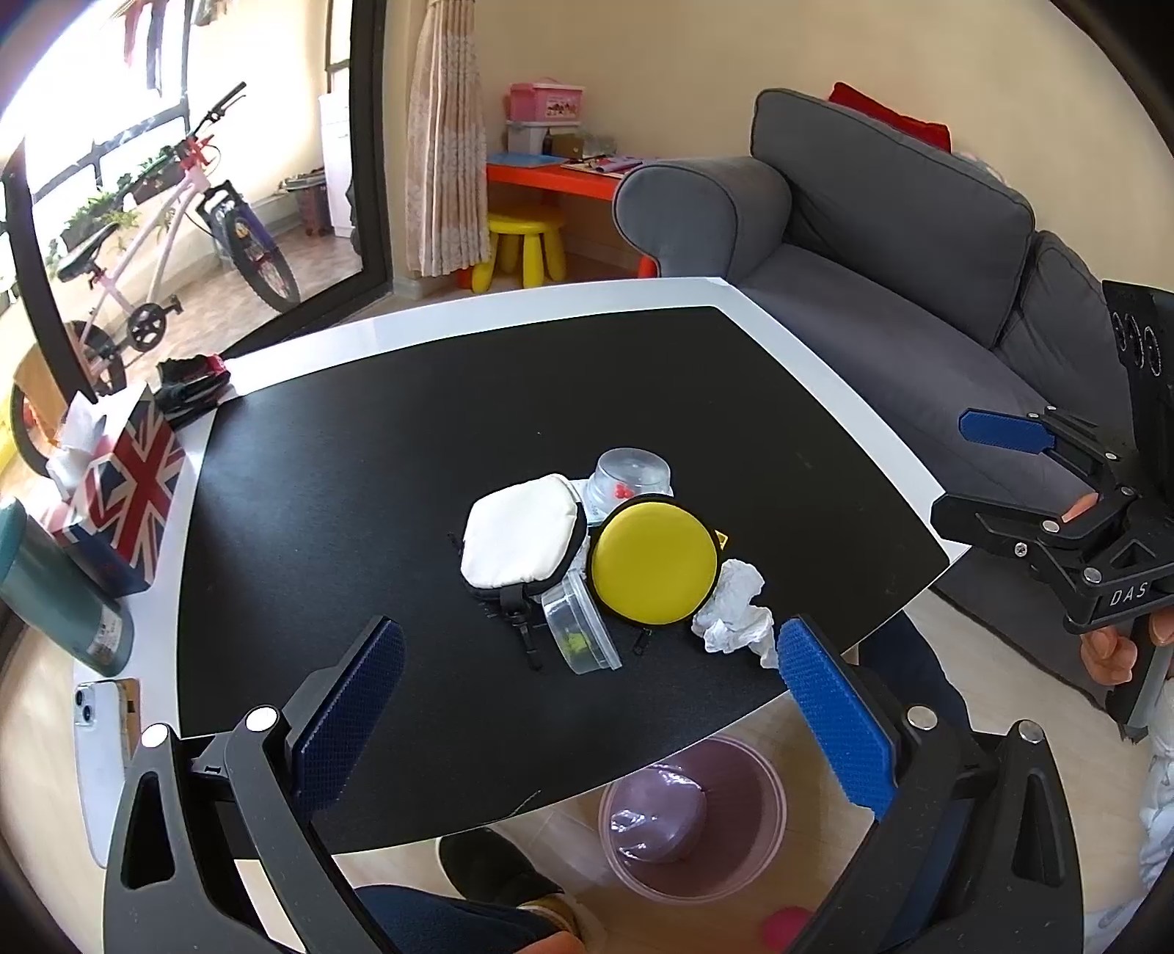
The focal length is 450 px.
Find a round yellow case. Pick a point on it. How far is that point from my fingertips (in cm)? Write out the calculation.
Where the fingertips would meet: pixel (592, 616), depth ~ 13.1 cm
Round yellow case: pixel (654, 560), depth ~ 25.2 cm
Ahead = object depth - fingertip depth = 25.2 - 13.1 = 12.1 cm
Right of the fingertips ~ 3.5 cm
Down from the fingertips ~ 0.0 cm
Total distance = sqrt(ahead**2 + right**2 + down**2) = sqrt(12.1**2 + 3.5**2 + 0.0**2) = 12.6 cm
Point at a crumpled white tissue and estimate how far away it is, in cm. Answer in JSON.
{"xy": [734, 607], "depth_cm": 25.3}
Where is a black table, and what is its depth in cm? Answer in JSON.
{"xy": [412, 470], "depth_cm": 33.4}
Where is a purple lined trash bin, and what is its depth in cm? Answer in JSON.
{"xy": [690, 815], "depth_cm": 52.6}
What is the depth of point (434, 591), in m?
0.274
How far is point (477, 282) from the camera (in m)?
1.390
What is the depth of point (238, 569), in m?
0.258
